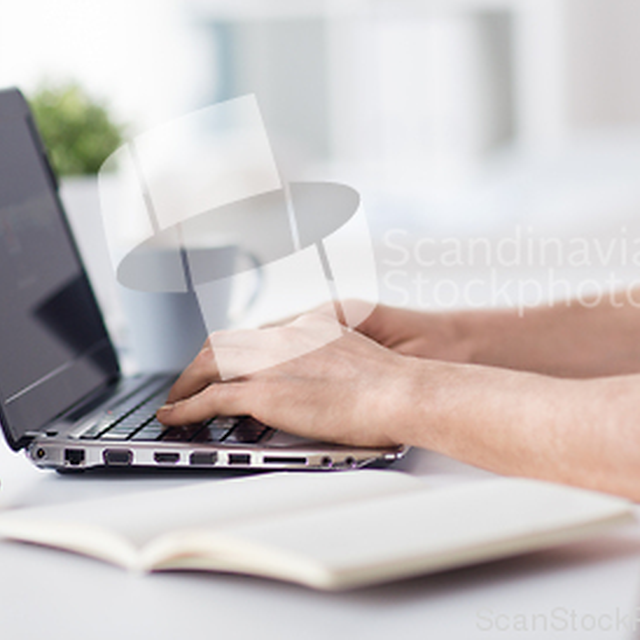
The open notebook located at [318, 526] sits 0.835 metres from the camera.
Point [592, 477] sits 0.916 metres from the camera.
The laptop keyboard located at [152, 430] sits 1.023 metres from the camera.
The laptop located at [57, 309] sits 1.130 metres from the camera.
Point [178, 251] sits 1.169 metres from the camera.
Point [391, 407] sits 0.986 metres from the camera.
